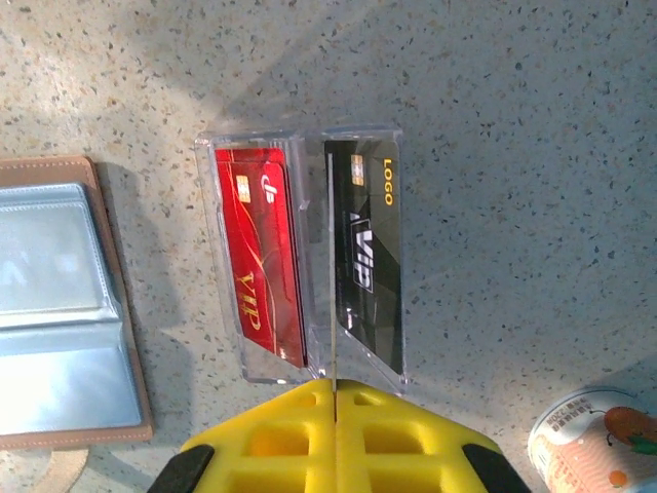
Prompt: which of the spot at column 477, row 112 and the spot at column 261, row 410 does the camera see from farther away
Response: spot at column 477, row 112

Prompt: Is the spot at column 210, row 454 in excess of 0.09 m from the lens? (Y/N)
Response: N.

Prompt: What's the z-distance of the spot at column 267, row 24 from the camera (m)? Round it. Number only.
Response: 0.17

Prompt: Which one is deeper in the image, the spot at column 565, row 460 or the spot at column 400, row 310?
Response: spot at column 565, row 460

